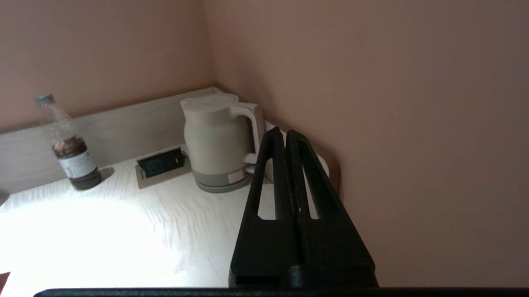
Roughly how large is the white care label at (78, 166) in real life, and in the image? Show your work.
Physical span ≈ 5.1 cm
Opposite edges: (75, 156), (81, 176)
Apparent span = √((81 - 75)² + (176 - 156)²) = 21 px
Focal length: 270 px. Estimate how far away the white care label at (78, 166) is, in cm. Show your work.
Depth = focal length × physical span / apparent span = 270 × 5.1 / 21 = 65.6 cm
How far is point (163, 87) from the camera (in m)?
0.742
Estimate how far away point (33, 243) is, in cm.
50.5
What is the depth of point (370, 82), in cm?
29.5
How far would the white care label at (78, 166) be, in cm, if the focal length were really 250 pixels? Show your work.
Depth = focal length × physical span / apparent span = 250 × 5.1 / 21 = 60.7 cm
